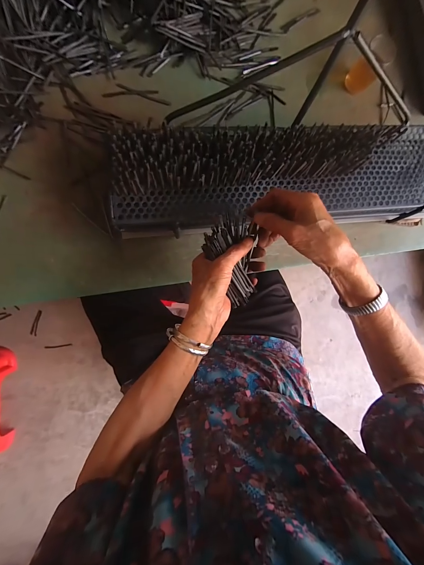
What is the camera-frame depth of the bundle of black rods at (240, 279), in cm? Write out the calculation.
Edge pixels: (236, 214), (231, 308)
Physical span parallel to the image plane ≈ 13.2 cm
Apparent span = sqrt((236 - 231)^2 + (308 - 214)^2) = 94 px
Focal length ≈ 240 px
Distance = focal length * physical span / apparent span = 240 * 13.2 / 94 = 33.7 cm
